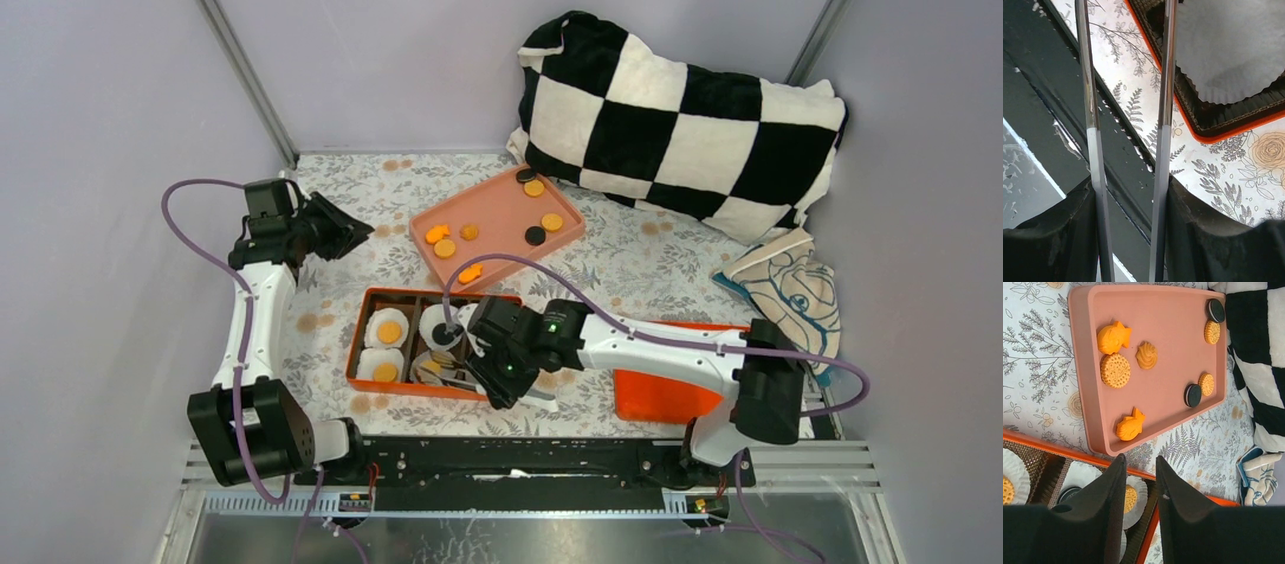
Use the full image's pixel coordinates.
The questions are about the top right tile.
By how much, and which way, is the empty liner at pixel [1235, 47] off to the side of the gripper? Round it.

Something like 3 inches to the right.

How far must the jaws travel forward to reach the level of the empty liner at pixel [1235, 47]? Round it.

Approx. 4 inches.

